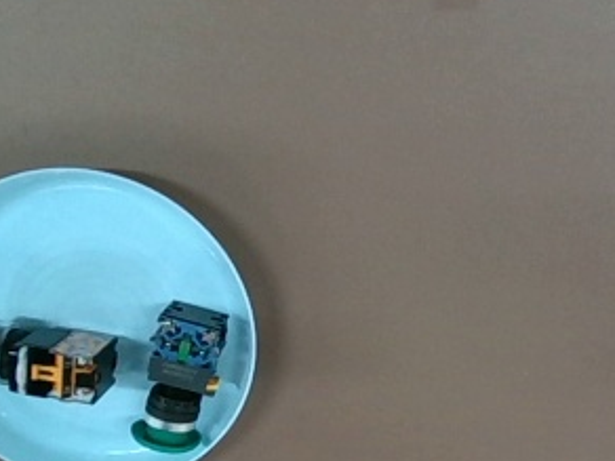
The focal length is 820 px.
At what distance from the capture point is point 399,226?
451 mm

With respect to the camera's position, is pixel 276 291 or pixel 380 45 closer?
pixel 380 45

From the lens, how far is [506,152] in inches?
17.14

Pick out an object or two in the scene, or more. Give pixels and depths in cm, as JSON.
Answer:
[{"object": "switch", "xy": [45, 361], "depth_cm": 45.1}, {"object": "component", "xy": [182, 369], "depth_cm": 44.9}]

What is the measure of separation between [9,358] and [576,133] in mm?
324

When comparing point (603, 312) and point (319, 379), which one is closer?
point (603, 312)

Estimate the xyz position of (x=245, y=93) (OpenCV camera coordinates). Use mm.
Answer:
(-31, -71, 447)

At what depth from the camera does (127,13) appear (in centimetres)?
44.6

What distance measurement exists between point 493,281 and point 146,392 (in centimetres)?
21.0

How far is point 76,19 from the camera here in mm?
450

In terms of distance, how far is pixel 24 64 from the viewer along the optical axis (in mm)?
458

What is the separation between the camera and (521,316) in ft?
1.484

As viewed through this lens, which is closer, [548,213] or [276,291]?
[548,213]

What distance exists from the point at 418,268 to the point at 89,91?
0.645ft

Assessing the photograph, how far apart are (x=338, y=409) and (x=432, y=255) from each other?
0.108 metres

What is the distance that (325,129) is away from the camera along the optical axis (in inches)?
17.54

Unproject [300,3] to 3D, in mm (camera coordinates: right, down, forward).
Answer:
(-2, -115, 434)

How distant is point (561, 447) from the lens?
0.466 metres
